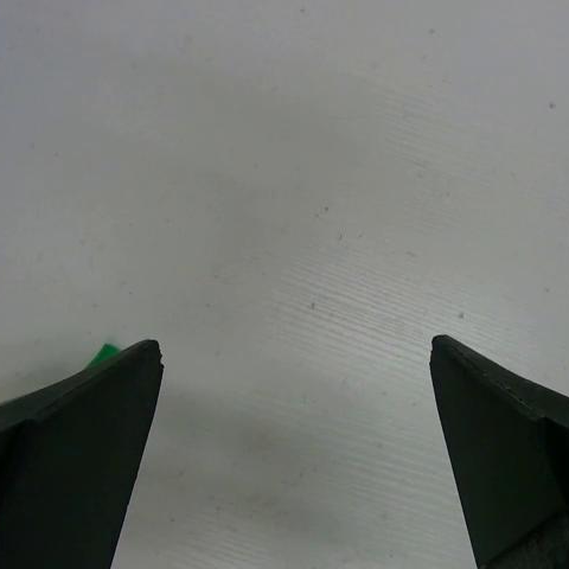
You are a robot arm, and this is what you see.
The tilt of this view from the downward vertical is 11°.
